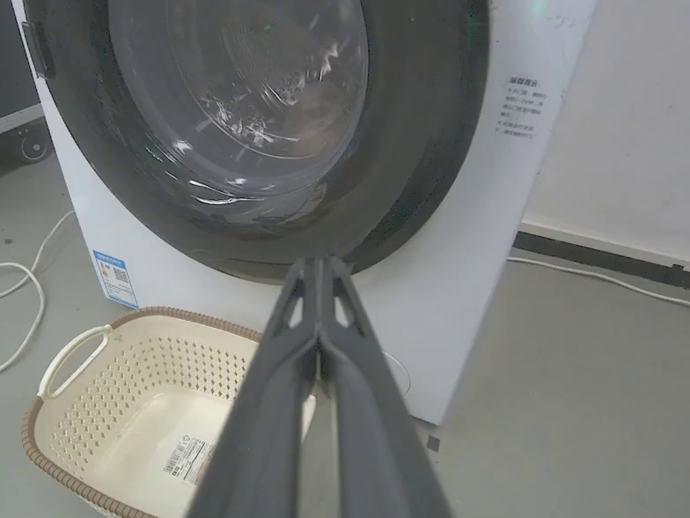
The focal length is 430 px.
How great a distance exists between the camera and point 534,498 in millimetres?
586

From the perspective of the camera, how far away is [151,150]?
505 mm

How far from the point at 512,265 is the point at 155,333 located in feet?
2.452

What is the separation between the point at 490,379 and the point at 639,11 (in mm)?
654

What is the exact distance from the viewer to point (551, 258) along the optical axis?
100.1cm

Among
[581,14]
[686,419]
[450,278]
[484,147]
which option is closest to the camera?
[581,14]

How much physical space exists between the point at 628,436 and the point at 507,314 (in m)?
0.271

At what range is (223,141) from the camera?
520 millimetres

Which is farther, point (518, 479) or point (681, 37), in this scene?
point (681, 37)

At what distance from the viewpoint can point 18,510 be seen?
501 mm

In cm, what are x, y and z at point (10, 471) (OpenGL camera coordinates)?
(-45.0, -28.8, -53.7)

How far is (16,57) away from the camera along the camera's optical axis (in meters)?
1.032

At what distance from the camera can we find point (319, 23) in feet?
1.281

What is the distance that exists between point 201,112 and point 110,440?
1.514 ft

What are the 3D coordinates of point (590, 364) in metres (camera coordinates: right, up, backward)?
(0.420, -0.180, -0.773)

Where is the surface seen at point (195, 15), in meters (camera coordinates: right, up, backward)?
(-0.159, 0.260, -0.437)

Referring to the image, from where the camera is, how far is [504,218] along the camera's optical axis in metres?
0.411

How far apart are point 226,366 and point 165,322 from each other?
10.6 cm

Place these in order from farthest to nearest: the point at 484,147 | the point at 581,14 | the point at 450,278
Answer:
1. the point at 450,278
2. the point at 484,147
3. the point at 581,14

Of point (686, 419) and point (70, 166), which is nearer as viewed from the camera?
point (70, 166)

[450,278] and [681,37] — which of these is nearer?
[450,278]

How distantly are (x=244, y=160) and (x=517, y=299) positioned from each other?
632 millimetres

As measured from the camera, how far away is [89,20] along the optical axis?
43.3 cm
